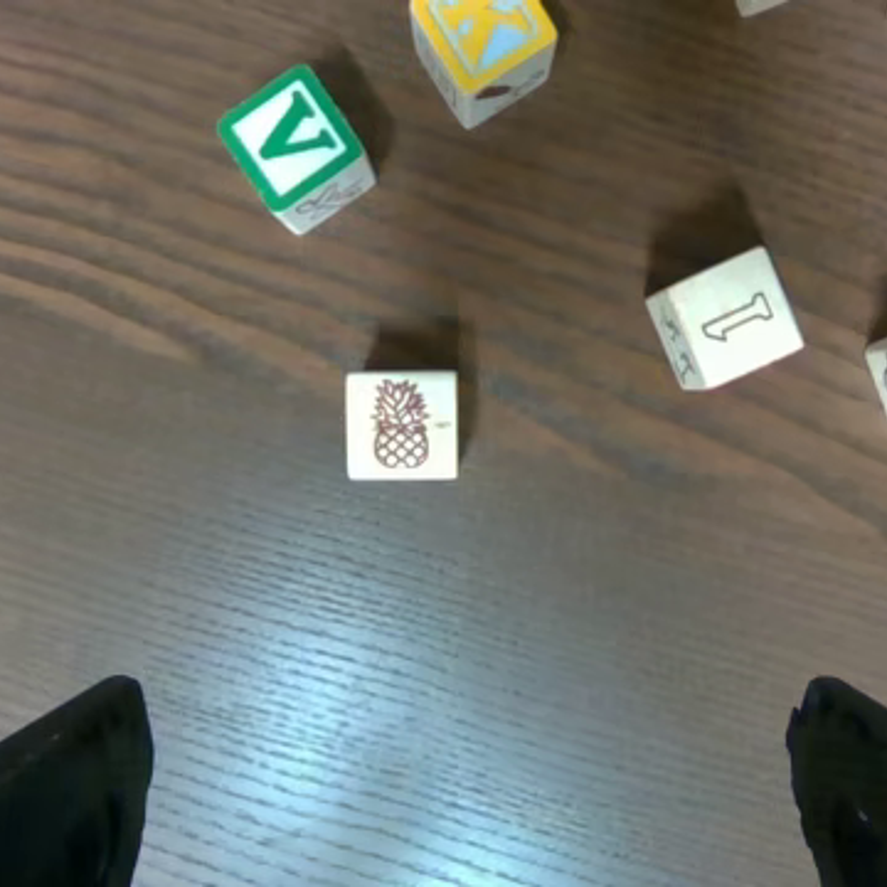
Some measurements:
If the image were mirrored left-to-right, which side would the green-lettered cube near (287, 134) be on relative to the yellow-topped cube near (484, 38), left or right?
Right.
For someone opposite the camera, to bring the yellow-topped cube near (484, 38) closer to the green-lettered cube near (287, 134), should I say move it to your right or left?
Right.
